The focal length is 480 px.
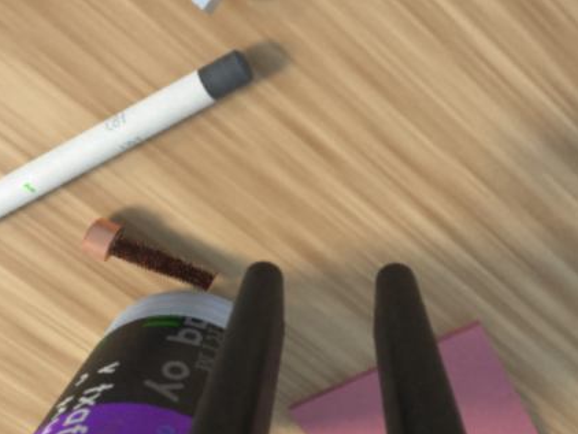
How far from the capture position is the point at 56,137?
0.154 metres

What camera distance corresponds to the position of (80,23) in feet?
0.458

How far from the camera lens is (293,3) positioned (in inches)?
5.24

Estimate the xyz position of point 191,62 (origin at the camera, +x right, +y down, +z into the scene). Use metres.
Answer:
(-0.029, -0.047, 0.142)

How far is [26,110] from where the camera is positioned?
151 millimetres

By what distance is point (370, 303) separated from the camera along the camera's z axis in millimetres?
169

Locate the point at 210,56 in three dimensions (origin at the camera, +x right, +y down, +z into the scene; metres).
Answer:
(-0.023, -0.048, 0.141)

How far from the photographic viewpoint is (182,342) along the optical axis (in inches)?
5.74

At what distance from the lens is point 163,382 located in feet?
0.428

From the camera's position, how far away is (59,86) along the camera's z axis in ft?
0.483
